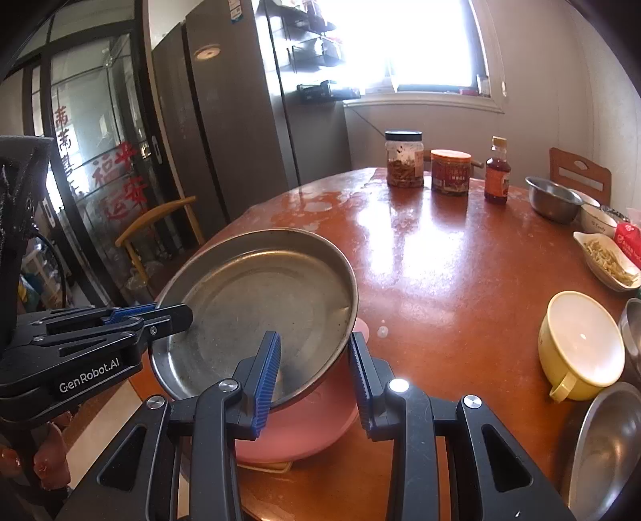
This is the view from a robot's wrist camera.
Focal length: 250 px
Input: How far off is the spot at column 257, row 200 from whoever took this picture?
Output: approximately 43.1in
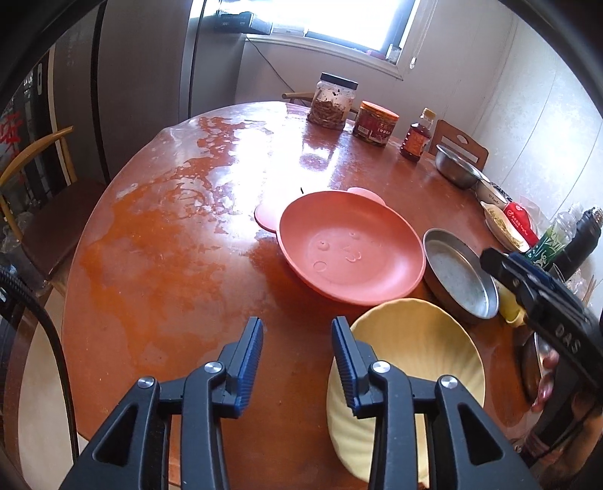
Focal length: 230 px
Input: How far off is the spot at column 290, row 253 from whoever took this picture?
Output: approximately 7.5in
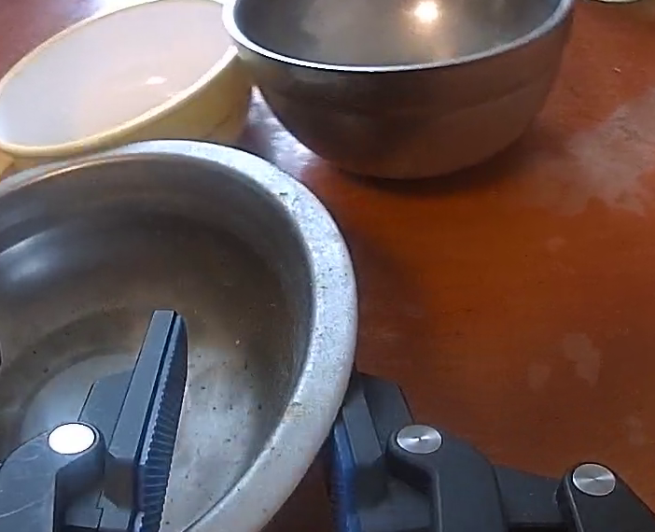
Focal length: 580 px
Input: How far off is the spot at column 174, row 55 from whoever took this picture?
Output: approximately 9.4in
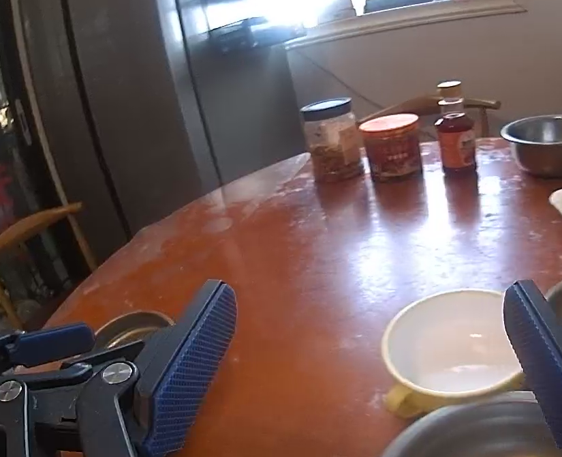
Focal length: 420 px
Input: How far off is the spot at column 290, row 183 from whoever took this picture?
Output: approximately 32.2in
